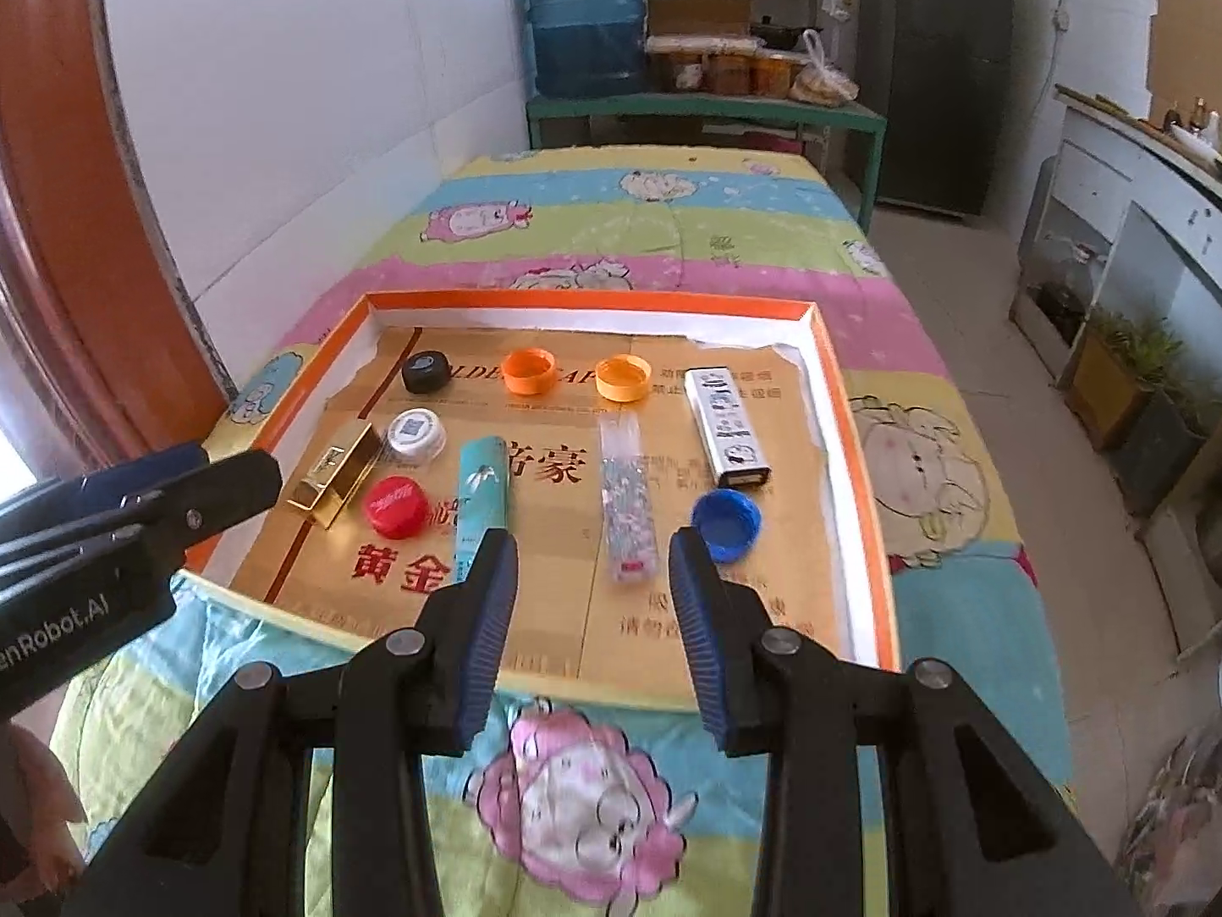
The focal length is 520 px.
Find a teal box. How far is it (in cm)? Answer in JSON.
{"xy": [481, 494], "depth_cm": 22.5}
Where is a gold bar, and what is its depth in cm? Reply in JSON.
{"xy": [332, 472], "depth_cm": 23.1}
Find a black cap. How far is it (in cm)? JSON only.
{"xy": [426, 372], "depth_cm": 29.5}
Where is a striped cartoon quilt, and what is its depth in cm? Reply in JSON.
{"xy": [652, 223], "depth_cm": 46.4}
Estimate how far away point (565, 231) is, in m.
0.461
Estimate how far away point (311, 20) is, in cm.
32.0
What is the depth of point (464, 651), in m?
0.078
